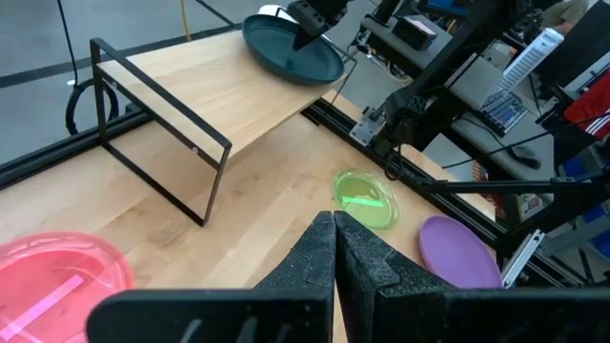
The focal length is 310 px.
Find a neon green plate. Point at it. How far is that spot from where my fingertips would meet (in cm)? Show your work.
Where the fingertips would meet: at (336, 228), depth ≈ 11.0 cm
Neon green plate: at (365, 198), depth ≈ 63.8 cm
Ahead = object depth - fingertip depth = 63.8 - 11.0 = 52.8 cm
Right of the fingertips ≈ 10.9 cm
Down from the fingertips ≈ 3.1 cm
Straight-line distance = √(ahead² + right² + down²) = √(52.8² + 10.9² + 3.1²) = 54.0 cm
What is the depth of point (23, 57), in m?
1.527
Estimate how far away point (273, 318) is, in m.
0.036
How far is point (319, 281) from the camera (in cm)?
6.0
